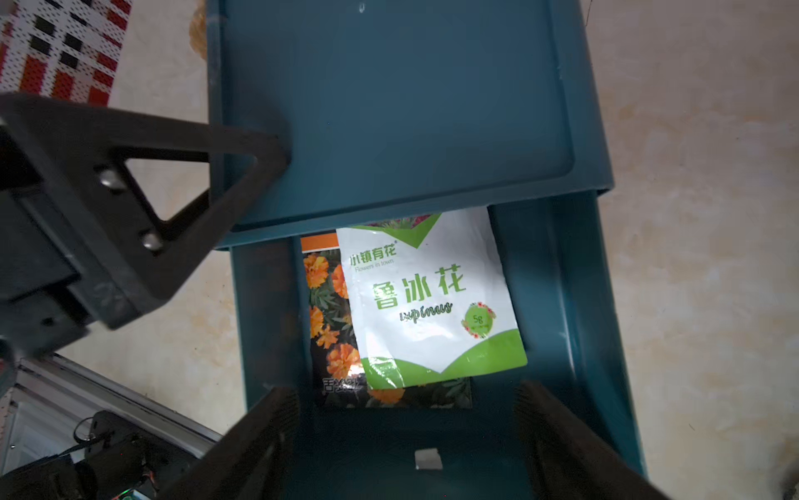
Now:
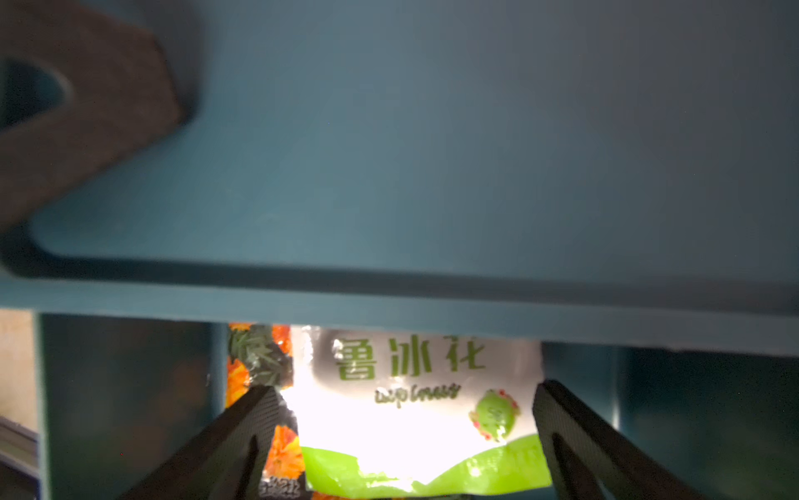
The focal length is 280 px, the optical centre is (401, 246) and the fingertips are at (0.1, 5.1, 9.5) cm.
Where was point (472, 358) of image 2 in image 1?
[456, 284]
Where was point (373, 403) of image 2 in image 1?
[399, 321]
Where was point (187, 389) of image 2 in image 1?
[287, 329]
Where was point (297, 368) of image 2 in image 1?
[351, 305]
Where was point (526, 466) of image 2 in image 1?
[506, 352]
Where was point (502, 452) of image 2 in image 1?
[487, 344]
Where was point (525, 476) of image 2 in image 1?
[506, 359]
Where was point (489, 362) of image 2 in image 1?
[467, 285]
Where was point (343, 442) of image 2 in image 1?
[384, 350]
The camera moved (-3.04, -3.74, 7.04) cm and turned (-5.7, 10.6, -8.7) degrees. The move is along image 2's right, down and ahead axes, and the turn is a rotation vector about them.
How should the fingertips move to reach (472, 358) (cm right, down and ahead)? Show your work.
In image 1: (456, 284)
Lens distortion: small
Corrected for the turn = (456, 284) rotated by (5.7, -10.6, 8.7) degrees = (399, 259)
Disparity in y = 259 - 358 = -99 px
Pixels from centre = 259 - 246 = 13 px
Depth = (focal length * move down - pixels from centre * move ahead) / disparity = (280 * (-3.74) - 13 * 7.04) / (-99) = (-1047.2 - 91.52) / (-99) = -1138.72 / (-99) = 11.5 cm
Right of the camera: about 2.9 cm
Down from the camera: about 4.3 cm
Offset = (right, down, depth) - fingertips = (2.9, 4.3, 11.5) - (0.1, 5.1, 9.5) = (2.8, -0.8, 2.0) cm
Would the fingertips close on that exact spot? no
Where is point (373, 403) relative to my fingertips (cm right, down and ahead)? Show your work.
In image 1: (399, 321)
Lens distortion: small
Corrected for the turn = (399, 321) rotated by (5.7, -10.6, 8.7) degrees = (338, 288)
Disparity in y = 288 - 403 = -115 px
Pixels from centre = 288 - 246 = 42 px
Depth = (focal length * move down - pixels from centre * move ahead) / disparity = (280 * (-3.74) - 42 * 7.04) / (-115) = (-1047.2 - 295.68) / (-115) = -1342.88 / (-115) = 11.7 cm
Right of the camera: about -1.1 cm
Down from the camera: about 6.1 cm
Offset = (right, down, depth) - fingertips = (-1.1, 6.1, 11.7) - (0.1, 5.1, 9.5) = (-1.2, 1.0, 2.2) cm
Would the fingertips close on that exact spot? no
